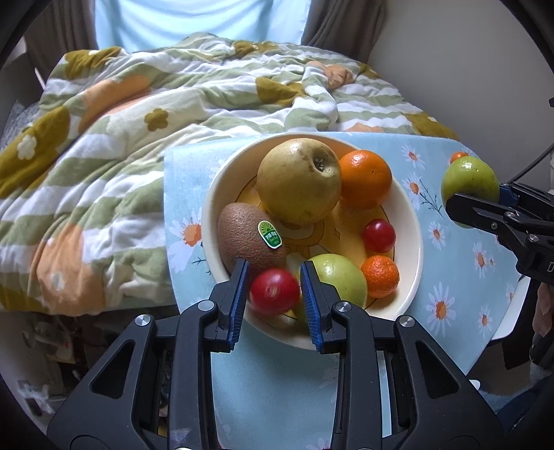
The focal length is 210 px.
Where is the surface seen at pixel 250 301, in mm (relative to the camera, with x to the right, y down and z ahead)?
(-15, 55, 123)

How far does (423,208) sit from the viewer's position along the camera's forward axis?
0.788ft

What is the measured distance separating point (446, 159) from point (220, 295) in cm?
46.7

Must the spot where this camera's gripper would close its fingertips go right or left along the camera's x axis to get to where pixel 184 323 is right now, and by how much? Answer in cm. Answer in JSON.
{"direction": "left", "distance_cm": 3.2}

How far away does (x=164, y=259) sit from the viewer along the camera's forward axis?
0.31m

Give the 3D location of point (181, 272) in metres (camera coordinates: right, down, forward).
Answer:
(-0.076, 0.049, 0.156)

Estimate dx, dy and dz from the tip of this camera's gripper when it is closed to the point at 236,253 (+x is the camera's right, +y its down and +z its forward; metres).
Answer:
(-0.024, -0.009, 0.000)

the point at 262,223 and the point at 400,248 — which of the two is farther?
the point at 400,248

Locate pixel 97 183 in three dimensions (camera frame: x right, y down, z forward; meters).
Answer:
(-0.417, -0.067, 0.368)

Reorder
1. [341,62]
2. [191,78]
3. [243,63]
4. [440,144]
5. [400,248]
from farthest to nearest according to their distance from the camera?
1. [341,62]
2. [243,63]
3. [191,78]
4. [440,144]
5. [400,248]

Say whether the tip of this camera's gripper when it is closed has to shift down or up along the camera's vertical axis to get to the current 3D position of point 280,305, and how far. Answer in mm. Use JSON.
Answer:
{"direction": "down", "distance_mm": 20}

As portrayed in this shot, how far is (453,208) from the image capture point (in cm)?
10.2

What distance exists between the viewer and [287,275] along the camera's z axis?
12.5 cm

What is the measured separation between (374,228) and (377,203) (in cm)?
2.5

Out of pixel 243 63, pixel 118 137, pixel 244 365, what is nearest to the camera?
pixel 244 365

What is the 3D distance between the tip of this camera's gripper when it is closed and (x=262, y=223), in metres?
0.03

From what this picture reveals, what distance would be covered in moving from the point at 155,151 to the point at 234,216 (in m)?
0.42

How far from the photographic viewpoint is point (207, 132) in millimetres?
466

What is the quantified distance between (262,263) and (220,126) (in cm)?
44.5

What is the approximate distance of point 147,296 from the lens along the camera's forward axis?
307 millimetres

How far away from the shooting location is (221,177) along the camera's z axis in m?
0.17

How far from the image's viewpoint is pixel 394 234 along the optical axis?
0.18 m

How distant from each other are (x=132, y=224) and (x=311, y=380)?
362mm

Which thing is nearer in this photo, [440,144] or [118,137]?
[440,144]

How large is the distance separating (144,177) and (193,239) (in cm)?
32.4

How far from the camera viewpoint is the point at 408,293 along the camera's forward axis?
0.471 feet

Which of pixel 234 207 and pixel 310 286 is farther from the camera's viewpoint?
pixel 234 207
